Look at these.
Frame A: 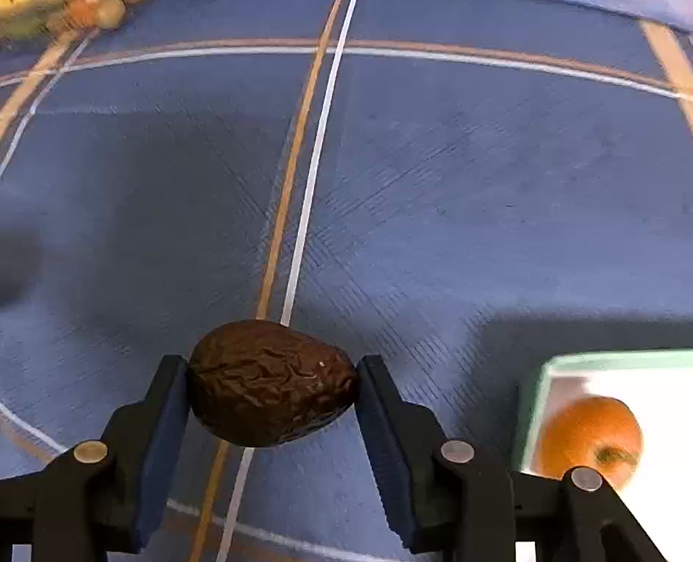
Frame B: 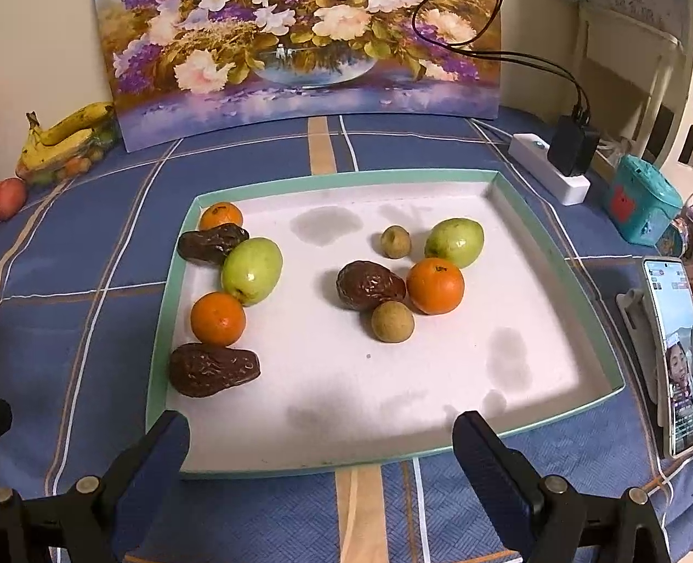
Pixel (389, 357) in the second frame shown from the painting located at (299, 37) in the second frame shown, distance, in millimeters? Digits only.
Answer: 423
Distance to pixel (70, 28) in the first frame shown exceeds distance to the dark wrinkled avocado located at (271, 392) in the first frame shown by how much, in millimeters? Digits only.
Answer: 161
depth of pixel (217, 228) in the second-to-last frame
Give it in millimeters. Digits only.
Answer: 181
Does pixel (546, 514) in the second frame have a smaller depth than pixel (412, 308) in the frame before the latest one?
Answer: Yes
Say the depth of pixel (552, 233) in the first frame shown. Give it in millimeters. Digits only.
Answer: 163
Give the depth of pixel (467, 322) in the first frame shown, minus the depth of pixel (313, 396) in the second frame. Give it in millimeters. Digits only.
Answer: -31
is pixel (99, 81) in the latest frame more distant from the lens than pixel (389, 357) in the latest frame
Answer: Yes
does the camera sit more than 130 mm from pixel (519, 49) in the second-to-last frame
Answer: Yes
